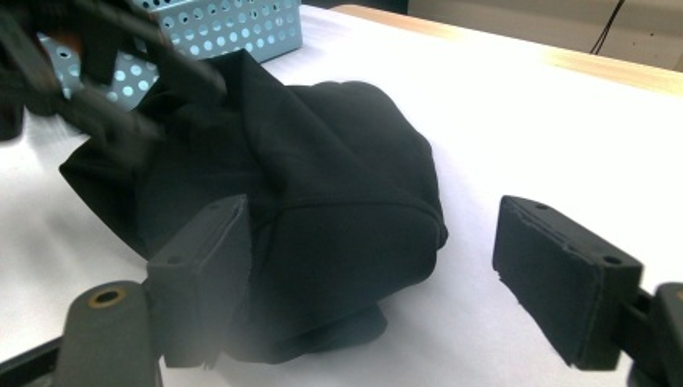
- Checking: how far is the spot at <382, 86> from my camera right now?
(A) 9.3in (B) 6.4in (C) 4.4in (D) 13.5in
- D
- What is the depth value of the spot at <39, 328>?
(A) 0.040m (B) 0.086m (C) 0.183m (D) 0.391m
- C
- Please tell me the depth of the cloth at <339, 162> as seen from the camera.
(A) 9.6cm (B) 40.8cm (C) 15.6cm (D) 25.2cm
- C
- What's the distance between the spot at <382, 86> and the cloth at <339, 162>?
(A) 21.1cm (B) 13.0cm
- A
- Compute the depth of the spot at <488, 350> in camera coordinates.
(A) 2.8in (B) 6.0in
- B
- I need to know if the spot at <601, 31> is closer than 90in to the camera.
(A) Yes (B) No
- A
